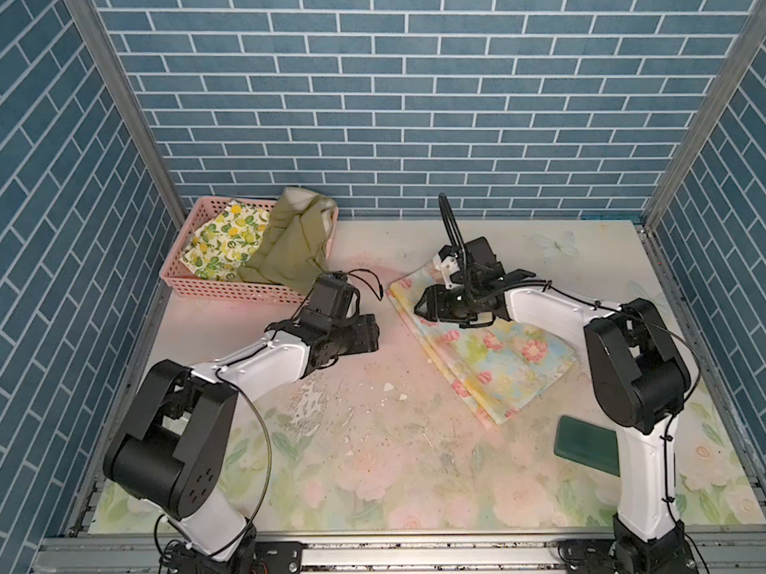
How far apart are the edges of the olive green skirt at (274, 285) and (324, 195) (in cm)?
24.2
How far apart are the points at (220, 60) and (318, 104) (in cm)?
20.3
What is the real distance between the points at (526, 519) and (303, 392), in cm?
45.2
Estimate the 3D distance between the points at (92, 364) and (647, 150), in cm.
124.0
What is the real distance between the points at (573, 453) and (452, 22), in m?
0.805
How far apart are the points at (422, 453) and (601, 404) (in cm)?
38.4
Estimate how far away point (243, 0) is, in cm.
86.8
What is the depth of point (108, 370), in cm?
96.2
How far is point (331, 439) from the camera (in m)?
0.887
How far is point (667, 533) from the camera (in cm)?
64.8
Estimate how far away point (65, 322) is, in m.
0.833
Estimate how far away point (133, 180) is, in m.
1.066
